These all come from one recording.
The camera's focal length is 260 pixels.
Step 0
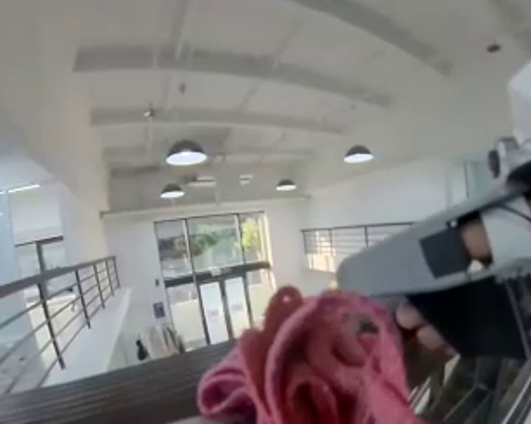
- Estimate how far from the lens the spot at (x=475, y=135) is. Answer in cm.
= 372
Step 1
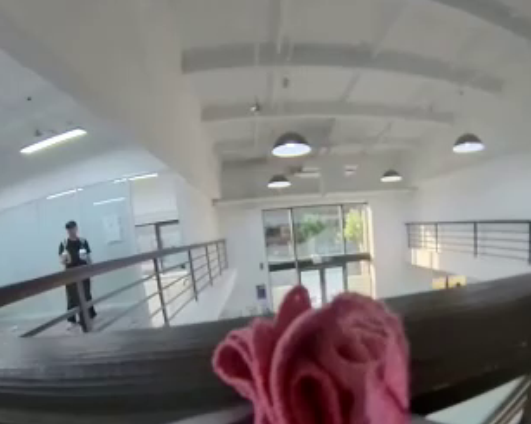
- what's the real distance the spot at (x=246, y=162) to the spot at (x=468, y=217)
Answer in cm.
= 599
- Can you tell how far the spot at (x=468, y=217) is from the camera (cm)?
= 509
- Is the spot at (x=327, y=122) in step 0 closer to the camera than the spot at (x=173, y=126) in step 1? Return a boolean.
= false
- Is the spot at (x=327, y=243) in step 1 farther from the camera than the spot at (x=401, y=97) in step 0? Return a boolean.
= true
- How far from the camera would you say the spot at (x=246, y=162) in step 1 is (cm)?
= 766
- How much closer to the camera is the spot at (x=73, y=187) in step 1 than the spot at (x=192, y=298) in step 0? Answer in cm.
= 285
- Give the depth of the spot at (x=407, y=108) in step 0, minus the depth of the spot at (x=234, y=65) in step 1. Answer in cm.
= 123
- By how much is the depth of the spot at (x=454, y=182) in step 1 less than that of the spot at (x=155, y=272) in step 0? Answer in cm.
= 127
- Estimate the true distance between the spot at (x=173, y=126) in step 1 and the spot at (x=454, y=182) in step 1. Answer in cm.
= 619
